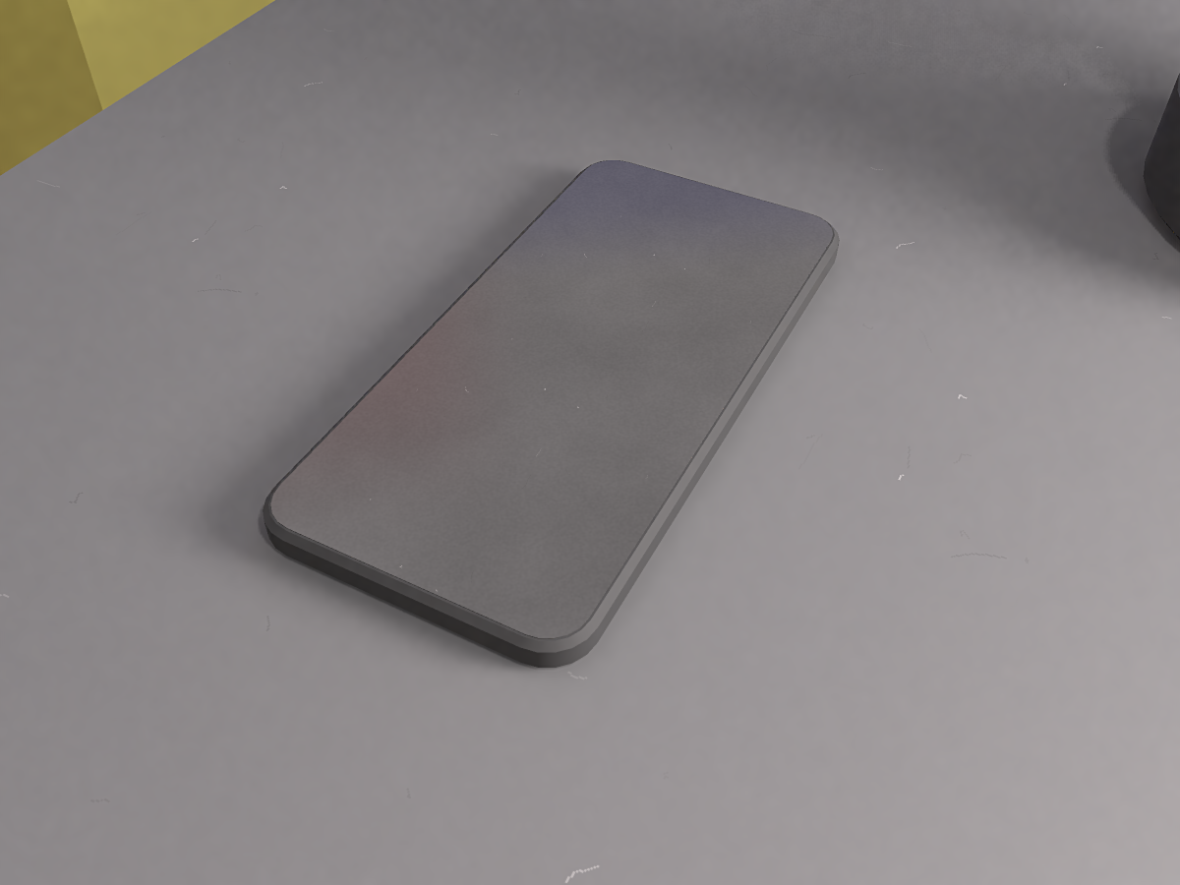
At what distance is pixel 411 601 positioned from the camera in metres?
0.223

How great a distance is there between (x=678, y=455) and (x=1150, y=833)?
0.112m

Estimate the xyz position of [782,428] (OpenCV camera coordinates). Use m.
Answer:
(0.044, -0.003, 0.265)

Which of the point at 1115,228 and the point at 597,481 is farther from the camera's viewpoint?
the point at 1115,228

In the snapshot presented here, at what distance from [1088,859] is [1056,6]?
33.4cm

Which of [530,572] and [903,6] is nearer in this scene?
[530,572]

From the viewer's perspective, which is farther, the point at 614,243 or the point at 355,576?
the point at 614,243

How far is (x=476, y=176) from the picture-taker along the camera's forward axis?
0.338 m

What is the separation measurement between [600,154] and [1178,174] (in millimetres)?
160

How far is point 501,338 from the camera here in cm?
27.4

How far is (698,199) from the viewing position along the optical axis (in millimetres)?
316

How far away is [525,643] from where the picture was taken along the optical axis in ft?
0.703

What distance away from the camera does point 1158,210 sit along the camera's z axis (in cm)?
31.9

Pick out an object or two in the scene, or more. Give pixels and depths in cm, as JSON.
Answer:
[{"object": "phone", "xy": [558, 412], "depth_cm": 25.6}]

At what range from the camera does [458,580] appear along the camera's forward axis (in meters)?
0.223

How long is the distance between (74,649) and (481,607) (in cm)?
7.9

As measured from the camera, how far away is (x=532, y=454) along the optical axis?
247 millimetres

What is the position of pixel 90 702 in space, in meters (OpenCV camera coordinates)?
(-0.092, 0.048, 0.213)
